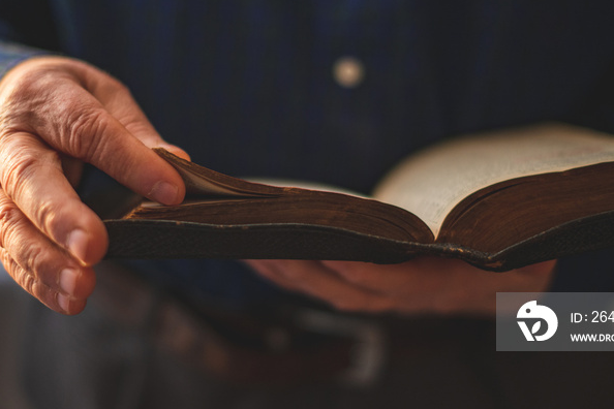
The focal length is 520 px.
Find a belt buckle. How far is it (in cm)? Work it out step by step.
Position in the image: (358, 335)
Edge pixels: (305, 309), (380, 370)
Size in the image = √((380 - 305)² + (370 - 309)²) = 97 px
Real size ≈ 6.0 cm
Distance = focal length × real size / size in the image = 520 × 6.0 / 97 = 32.2 cm
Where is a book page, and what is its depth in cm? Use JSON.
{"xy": [495, 165], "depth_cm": 22.0}
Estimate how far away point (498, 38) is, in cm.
28.4
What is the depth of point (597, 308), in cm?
30.1
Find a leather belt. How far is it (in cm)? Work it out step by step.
Position in the image: (247, 336)
Edge pixels: (90, 303), (381, 365)
Size in the image = √((381 - 90)² + (365 - 303)²) = 298 px
Real size ≈ 18.4 cm
Distance = focal length × real size / size in the image = 520 × 18.4 / 298 = 32.1 cm
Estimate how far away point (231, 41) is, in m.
0.294
